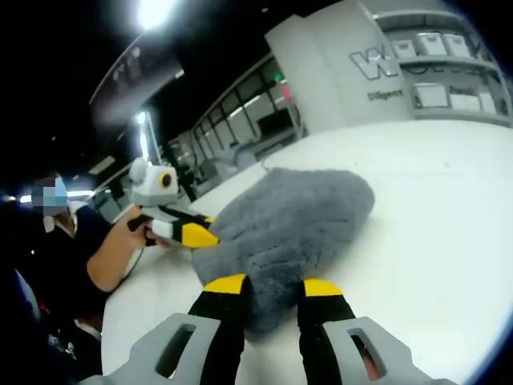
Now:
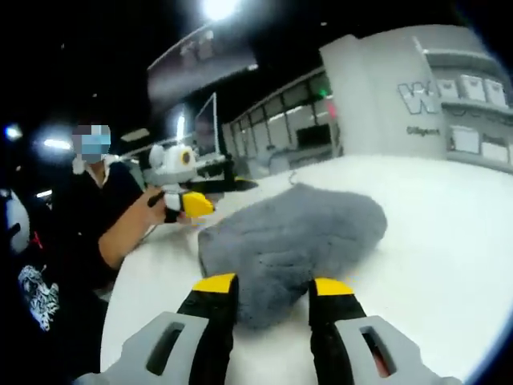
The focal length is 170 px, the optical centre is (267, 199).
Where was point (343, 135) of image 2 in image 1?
[304, 116]
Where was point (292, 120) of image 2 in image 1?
[251, 112]
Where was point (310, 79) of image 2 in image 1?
[261, 67]
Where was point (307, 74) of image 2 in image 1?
[256, 63]
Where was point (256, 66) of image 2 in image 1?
[182, 72]
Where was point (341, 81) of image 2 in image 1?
[292, 63]
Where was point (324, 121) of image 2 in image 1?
[282, 106]
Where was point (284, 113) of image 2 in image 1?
[243, 106]
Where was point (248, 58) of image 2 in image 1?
[173, 66]
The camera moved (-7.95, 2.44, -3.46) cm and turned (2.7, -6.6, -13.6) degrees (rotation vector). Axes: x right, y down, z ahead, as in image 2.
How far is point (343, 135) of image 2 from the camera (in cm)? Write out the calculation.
Same point in image 1: (304, 116)
Lens distortion: too large to triangulate
Depth: about 238.3 cm
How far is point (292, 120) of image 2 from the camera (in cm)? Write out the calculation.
Same point in image 1: (251, 112)
Lens distortion: too large to triangulate
Depth: about 397.0 cm
